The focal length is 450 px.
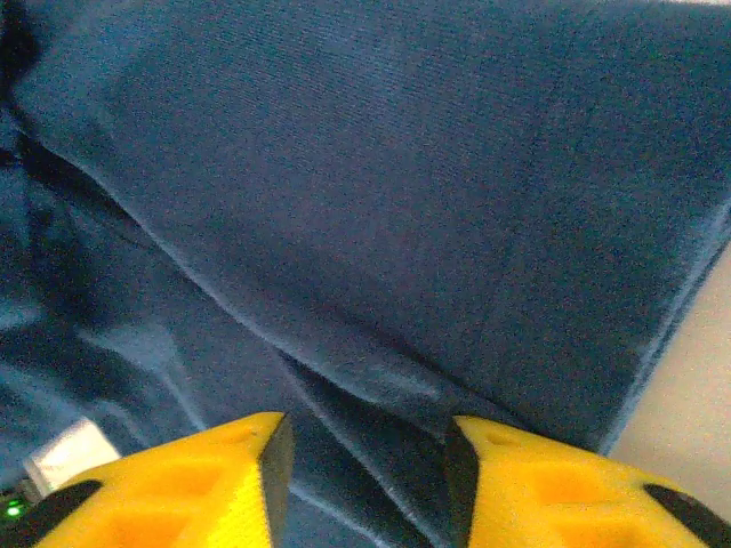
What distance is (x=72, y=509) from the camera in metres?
0.057

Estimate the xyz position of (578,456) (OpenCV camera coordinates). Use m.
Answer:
(0.034, 0.029, 0.071)

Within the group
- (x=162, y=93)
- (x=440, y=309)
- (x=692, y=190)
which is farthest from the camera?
(x=162, y=93)

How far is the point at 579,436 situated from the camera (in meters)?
0.081

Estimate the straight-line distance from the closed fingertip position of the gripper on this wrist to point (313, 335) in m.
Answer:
0.027

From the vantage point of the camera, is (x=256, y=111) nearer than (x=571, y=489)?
No

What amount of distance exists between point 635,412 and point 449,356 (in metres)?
0.035

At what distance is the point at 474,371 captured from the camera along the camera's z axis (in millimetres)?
92

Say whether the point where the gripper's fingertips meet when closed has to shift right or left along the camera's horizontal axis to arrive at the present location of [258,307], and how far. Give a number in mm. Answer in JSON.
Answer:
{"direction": "left", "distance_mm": 28}

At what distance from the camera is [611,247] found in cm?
7.3

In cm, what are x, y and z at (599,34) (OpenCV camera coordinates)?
(3.7, -3.7, 6.9)

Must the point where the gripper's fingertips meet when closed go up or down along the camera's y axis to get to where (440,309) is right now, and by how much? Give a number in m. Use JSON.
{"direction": "up", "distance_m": 0.026}

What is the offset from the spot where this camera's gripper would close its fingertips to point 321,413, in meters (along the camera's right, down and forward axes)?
(-0.012, 0.001, 0.017)

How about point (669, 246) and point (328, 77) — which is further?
point (328, 77)

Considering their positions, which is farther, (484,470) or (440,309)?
(440,309)

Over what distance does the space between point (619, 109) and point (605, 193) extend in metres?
0.013

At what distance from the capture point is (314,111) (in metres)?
0.101

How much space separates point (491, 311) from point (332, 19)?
6.9 cm

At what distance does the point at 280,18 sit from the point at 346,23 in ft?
0.064

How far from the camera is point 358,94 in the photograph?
0.308ft

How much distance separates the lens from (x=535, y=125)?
0.077 m

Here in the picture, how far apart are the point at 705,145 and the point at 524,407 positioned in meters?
0.053

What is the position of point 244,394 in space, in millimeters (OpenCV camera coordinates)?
(-36, 36, 135)

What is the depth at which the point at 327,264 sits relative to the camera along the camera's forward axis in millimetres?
107

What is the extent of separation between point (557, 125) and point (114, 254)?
0.161m

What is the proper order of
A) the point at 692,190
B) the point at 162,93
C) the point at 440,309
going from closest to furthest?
the point at 692,190
the point at 440,309
the point at 162,93

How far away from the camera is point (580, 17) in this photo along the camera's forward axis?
0.229 feet
